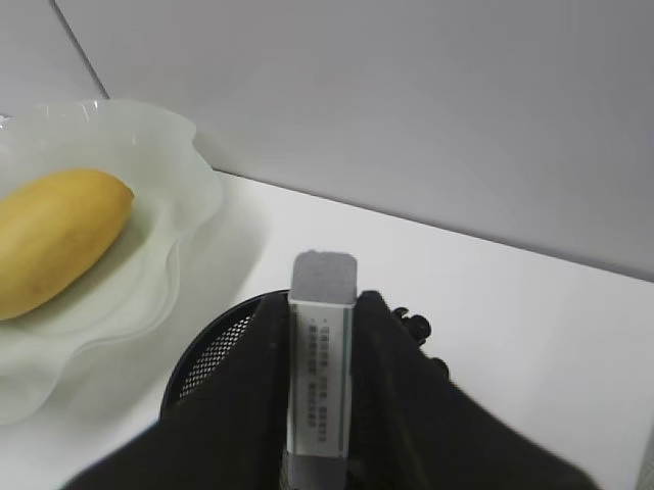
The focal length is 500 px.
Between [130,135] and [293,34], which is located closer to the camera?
[293,34]

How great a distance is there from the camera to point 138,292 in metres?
0.31

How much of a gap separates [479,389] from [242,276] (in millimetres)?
149

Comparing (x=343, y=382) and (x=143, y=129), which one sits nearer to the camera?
(x=343, y=382)

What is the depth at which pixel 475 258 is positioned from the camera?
29.5 cm

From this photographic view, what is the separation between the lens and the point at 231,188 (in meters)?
0.35

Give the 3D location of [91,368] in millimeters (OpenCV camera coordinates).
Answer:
(-129, 77, 275)

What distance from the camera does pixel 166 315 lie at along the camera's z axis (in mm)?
276

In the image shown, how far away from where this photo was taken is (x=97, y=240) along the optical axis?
0.30 metres

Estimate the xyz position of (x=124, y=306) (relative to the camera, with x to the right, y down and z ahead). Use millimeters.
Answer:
(-124, 49, 305)

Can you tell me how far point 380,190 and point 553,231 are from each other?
0.329 feet

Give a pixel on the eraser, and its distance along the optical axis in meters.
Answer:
(324, 373), 0.114 meters

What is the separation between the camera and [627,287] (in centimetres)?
27.0

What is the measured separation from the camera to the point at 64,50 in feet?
1.09

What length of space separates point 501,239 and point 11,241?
278mm

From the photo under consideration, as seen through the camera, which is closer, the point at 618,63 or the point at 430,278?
the point at 618,63

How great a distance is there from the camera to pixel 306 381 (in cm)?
11.6

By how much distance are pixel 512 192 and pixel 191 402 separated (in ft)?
0.76
